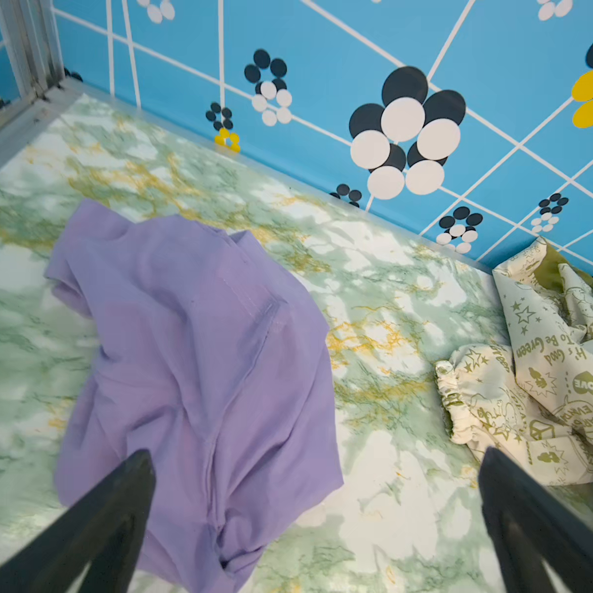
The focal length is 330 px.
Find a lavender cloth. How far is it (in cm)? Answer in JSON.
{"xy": [210, 388], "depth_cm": 23.6}
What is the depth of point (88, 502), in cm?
7.1
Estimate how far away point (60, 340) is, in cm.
27.7
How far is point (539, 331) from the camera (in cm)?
41.8
